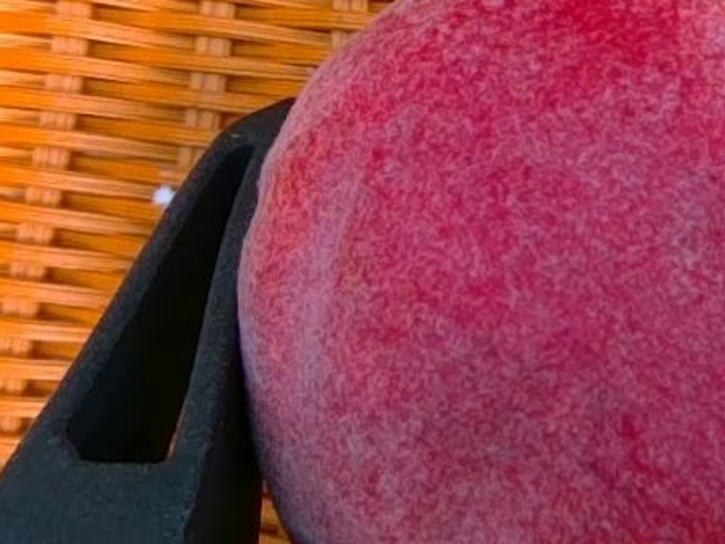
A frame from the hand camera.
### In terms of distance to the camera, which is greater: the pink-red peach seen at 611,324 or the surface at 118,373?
The surface at 118,373

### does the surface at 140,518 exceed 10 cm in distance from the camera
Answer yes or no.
No

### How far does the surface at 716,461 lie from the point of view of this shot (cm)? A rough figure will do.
8 cm

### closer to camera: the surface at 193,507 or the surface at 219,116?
The surface at 193,507

